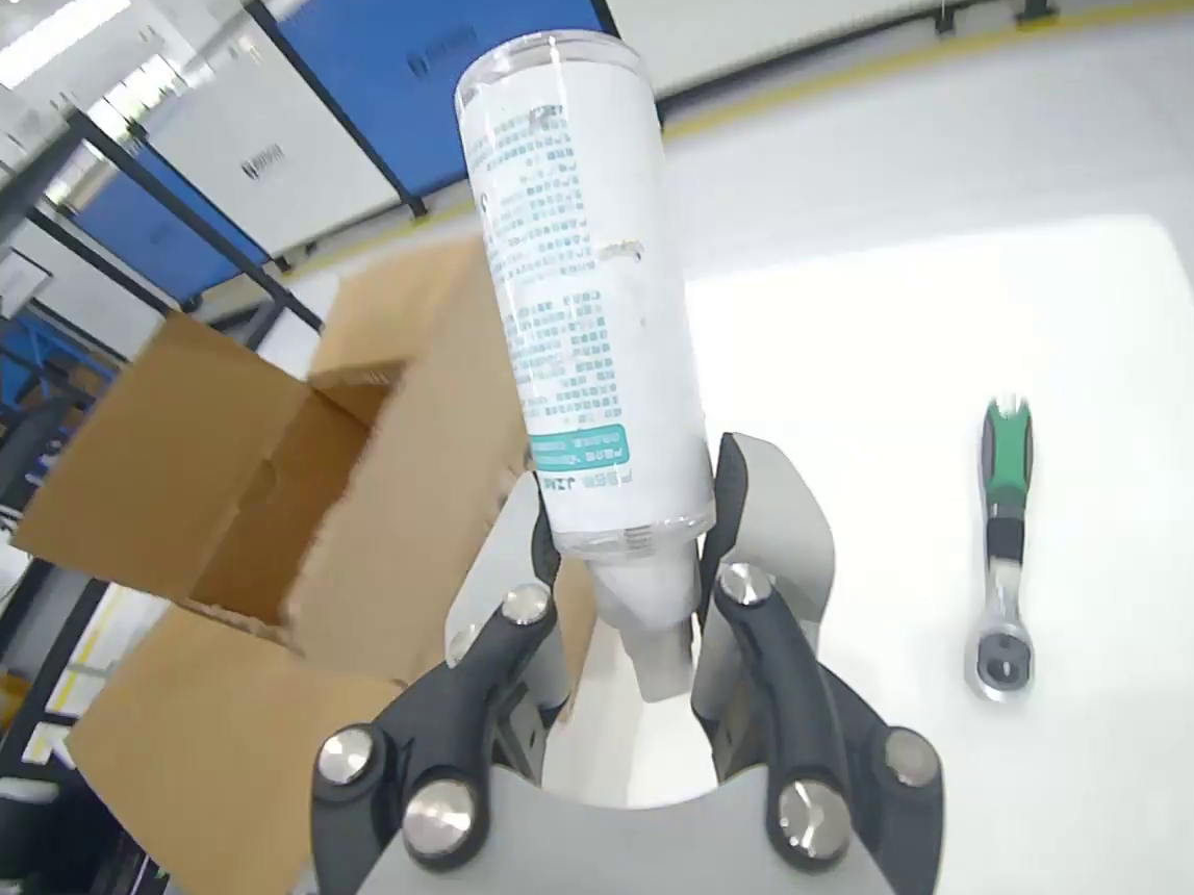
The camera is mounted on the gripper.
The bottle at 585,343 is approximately 0.035 m in width.
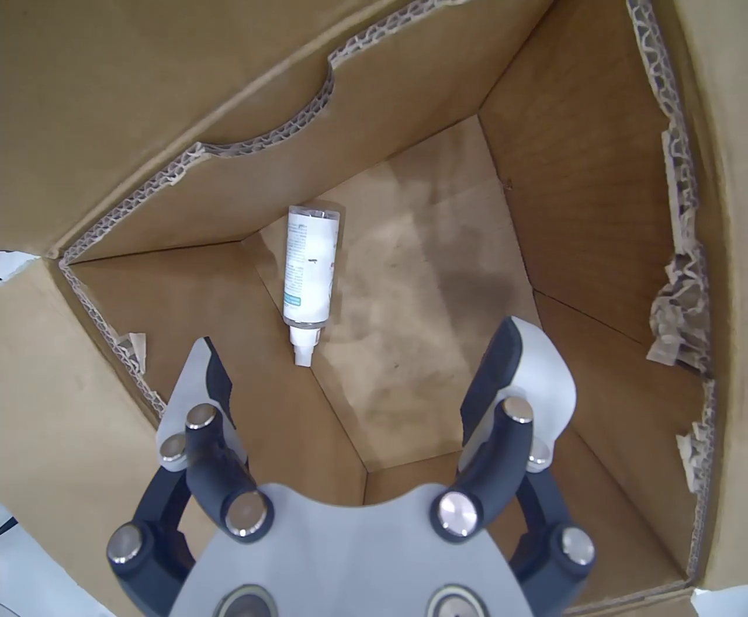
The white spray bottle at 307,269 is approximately 0.039 m in width.
